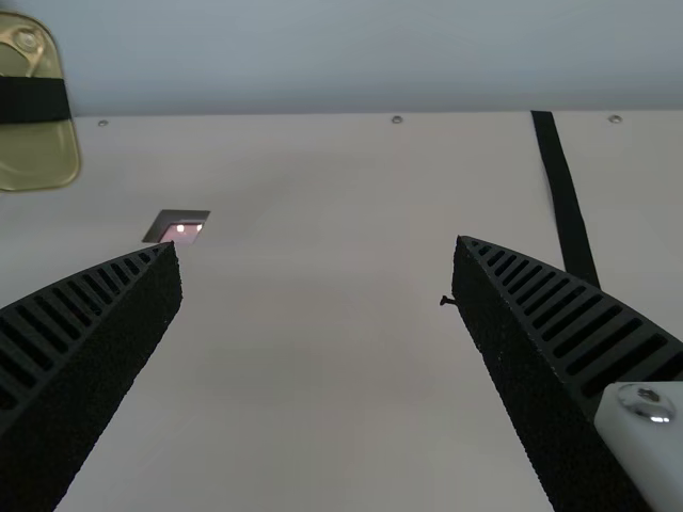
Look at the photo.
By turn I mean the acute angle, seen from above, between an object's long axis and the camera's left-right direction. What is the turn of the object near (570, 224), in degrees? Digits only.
81

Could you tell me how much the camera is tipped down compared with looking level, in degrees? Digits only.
49

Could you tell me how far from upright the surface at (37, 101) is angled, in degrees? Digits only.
24

